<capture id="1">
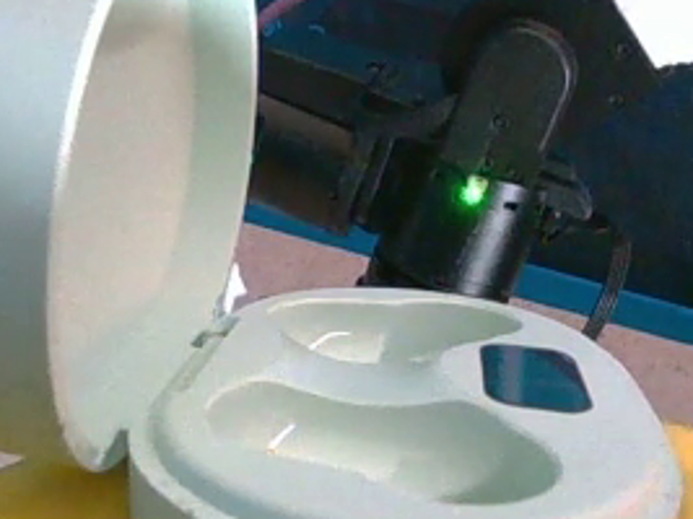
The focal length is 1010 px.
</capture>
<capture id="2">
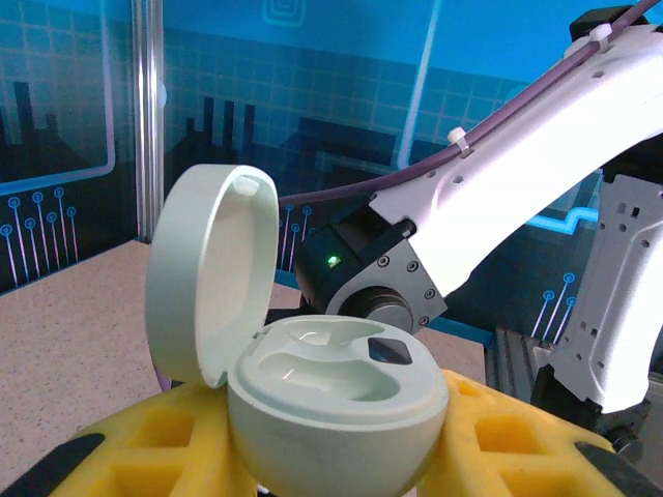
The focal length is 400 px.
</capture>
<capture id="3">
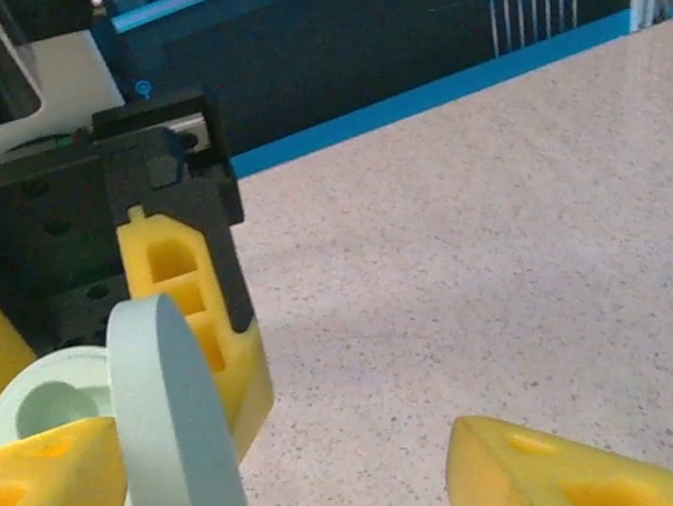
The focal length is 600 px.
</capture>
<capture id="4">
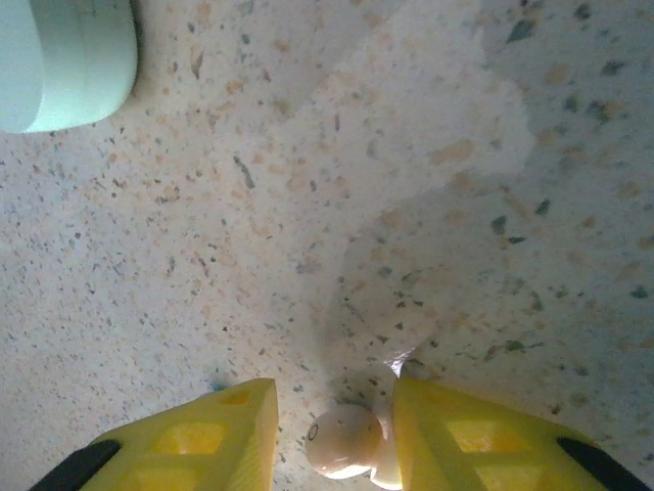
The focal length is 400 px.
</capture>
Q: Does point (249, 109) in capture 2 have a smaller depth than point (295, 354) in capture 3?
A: no
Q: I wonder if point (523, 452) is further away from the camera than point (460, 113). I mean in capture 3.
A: no
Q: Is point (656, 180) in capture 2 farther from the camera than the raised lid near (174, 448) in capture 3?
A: yes
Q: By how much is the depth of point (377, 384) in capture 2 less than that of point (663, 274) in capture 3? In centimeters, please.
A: 42.8
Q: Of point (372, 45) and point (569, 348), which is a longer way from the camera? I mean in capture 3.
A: point (372, 45)
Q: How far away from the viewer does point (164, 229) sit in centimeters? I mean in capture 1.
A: 9.9
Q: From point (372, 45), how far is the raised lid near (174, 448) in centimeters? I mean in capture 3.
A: 74.8
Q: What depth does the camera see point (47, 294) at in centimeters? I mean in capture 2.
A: 60.9
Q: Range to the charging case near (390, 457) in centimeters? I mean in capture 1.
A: 7.2
